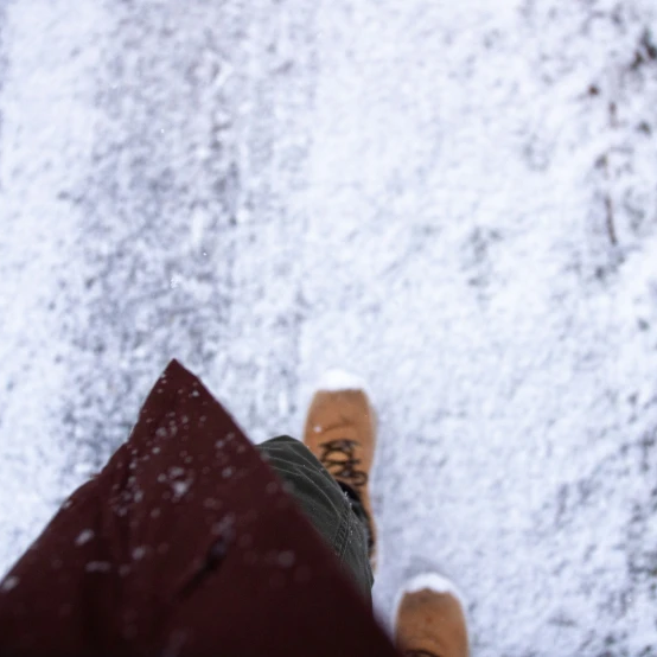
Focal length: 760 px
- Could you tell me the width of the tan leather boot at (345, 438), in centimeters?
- Maybe 9.7 cm.
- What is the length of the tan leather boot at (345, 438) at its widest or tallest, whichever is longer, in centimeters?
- Approximately 29.1 cm.
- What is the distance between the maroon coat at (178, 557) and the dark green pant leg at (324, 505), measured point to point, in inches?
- That's roughly 10.5 in.
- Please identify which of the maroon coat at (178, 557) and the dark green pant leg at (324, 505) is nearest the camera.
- The maroon coat is nearer the lens.
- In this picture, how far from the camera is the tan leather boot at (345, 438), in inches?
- It's 42.6 in away.
